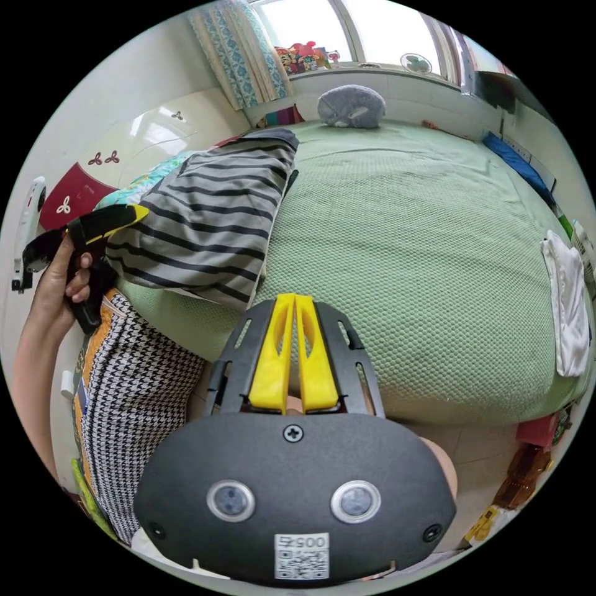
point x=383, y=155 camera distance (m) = 0.382
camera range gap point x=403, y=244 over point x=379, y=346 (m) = 0.045
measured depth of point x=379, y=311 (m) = 0.211
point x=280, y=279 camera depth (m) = 0.267
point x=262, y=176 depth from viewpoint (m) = 0.260
